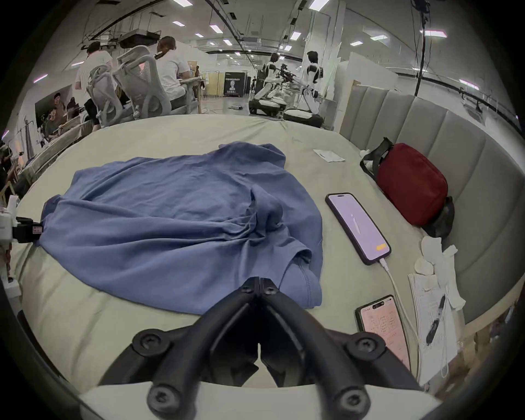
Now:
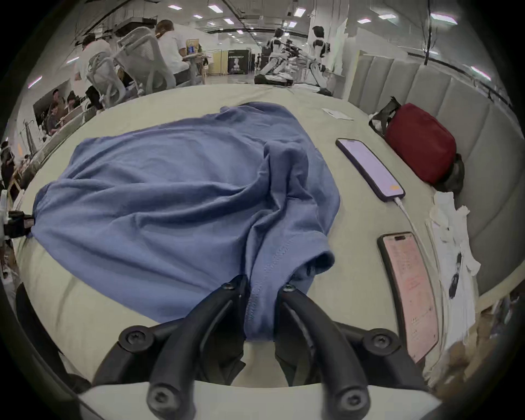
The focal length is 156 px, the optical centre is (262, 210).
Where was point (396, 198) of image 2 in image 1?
[381, 259]
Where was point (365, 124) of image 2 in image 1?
[356, 164]
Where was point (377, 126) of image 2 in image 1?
[368, 165]
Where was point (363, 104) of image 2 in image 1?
[354, 136]
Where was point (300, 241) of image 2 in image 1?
hidden
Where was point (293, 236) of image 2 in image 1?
hidden
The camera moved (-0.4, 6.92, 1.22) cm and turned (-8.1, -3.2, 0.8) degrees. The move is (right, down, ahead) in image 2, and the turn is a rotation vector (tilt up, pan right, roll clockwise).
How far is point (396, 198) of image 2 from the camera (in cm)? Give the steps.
Same point in image 1: (381, 259)
Lens distortion: too large to triangulate
Estimated depth ≈ 18.9 cm
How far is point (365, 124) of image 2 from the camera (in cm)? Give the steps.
Same point in image 1: (356, 164)
Lens distortion: too large to triangulate
Estimated depth ≈ 41.7 cm
